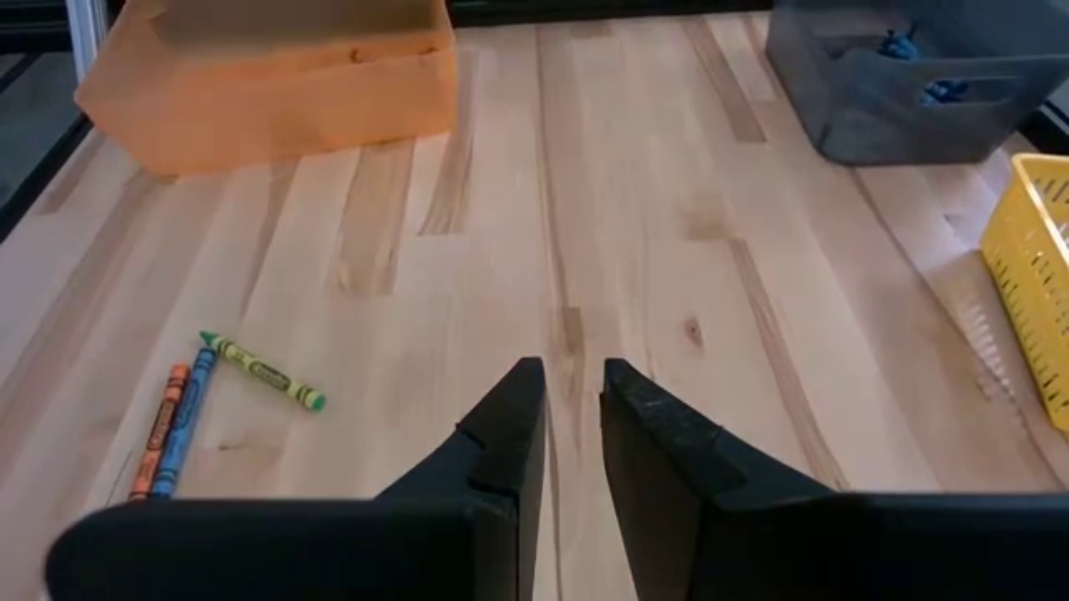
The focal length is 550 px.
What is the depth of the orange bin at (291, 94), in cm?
36.5
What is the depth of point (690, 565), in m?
0.066
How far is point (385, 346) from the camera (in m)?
0.302
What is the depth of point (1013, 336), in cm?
29.0
